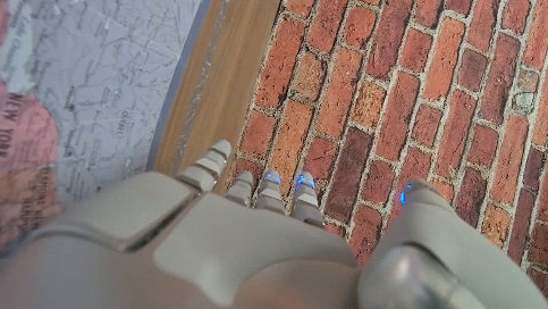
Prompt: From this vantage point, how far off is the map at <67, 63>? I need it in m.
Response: 0.122 m

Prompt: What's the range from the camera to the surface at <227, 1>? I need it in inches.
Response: 10.8 in

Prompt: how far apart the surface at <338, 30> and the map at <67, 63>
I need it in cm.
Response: 52.2 cm

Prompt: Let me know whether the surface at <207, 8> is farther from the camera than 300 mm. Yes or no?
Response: no

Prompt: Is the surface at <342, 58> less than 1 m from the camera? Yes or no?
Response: yes

